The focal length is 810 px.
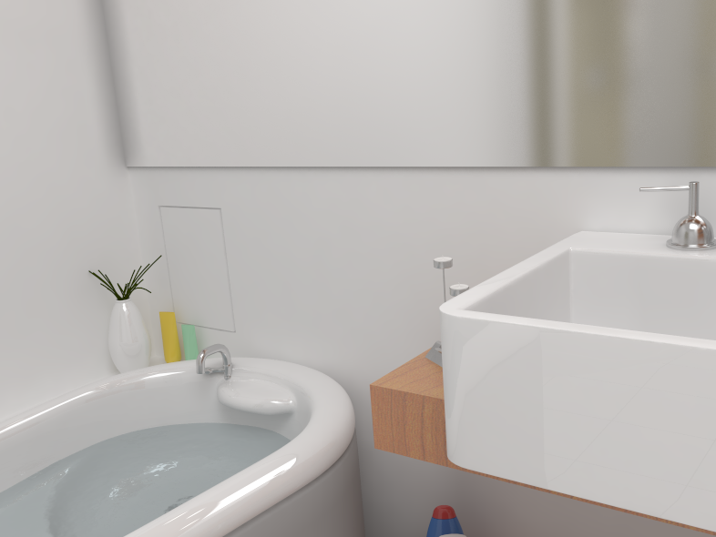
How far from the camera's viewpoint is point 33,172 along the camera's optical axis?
6.51 feet

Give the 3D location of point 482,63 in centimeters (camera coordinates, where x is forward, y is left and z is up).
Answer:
(153, -23, 39)

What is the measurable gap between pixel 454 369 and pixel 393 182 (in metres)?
0.72

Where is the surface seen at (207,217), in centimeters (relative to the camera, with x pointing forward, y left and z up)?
(208, 39, 13)

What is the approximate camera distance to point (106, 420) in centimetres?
192

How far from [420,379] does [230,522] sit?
40 centimetres

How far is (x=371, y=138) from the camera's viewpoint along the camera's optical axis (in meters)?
1.71

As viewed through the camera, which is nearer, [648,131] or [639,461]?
[639,461]

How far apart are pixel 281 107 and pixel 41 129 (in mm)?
635

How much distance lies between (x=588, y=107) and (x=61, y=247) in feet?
4.42

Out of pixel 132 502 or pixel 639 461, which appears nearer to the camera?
pixel 639 461

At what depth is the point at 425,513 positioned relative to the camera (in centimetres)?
188

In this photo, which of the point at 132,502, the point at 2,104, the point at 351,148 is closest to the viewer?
the point at 132,502

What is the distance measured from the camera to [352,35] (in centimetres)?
168

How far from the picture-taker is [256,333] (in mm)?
2077

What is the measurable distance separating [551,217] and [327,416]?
59cm

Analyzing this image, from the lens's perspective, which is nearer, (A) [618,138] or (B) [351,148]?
(A) [618,138]

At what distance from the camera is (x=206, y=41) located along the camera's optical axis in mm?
1926

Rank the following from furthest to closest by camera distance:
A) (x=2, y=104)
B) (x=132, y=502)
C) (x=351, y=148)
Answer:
1. (x=2, y=104)
2. (x=351, y=148)
3. (x=132, y=502)

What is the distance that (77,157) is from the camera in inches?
82.1

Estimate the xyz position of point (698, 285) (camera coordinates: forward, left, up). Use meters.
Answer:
(1.27, -0.53, -0.03)

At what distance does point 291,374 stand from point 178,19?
2.97 feet

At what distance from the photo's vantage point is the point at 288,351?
2.02 metres
